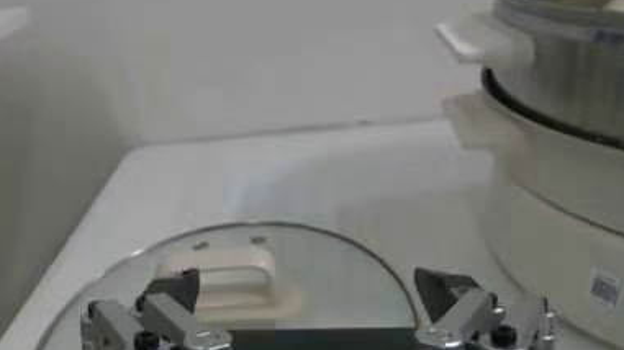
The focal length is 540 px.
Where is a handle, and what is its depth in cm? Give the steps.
Pixel: (483, 41)
Opposite edges: (449, 48), (526, 36)
Size in the image = √((526 - 449)² + (48 - 36)²) = 78 px
Physical size ≈ 4.6 cm
Depth = focal length · physical size / size in the image = 540 · 4.6 / 78 = 31.8 cm
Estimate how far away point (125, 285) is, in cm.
46.5
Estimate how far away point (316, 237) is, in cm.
49.5
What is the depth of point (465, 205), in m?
0.524
